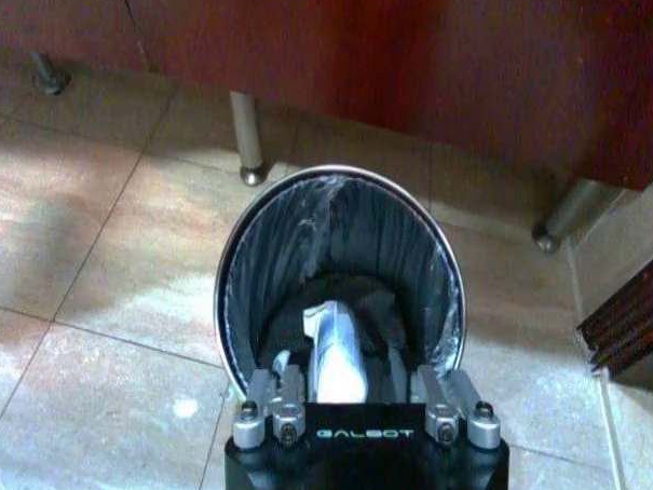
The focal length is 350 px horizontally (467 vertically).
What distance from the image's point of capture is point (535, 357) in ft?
2.006

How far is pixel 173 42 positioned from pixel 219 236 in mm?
272

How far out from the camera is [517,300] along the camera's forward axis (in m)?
0.657

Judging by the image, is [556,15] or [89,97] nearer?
[556,15]

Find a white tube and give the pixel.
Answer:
(335, 351)

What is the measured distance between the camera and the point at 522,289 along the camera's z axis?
2.192 feet

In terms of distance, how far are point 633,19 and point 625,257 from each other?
1.007 feet

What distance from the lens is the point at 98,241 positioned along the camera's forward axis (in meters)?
0.662

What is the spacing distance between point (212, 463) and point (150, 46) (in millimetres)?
474

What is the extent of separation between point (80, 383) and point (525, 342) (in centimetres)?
75.4

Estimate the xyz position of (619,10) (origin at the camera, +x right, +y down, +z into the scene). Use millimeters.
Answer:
(329, -198, 385)

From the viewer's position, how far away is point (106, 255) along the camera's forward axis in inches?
25.67

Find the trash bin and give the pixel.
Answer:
[270,231]

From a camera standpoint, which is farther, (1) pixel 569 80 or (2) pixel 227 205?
(2) pixel 227 205

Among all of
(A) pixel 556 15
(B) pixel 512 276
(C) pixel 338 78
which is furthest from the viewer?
(B) pixel 512 276

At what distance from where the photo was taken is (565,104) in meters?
0.462

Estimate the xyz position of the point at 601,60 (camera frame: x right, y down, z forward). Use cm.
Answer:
(33.7, -16.9, 41.9)

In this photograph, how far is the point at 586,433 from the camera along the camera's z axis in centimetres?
56.6

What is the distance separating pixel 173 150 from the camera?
761 mm
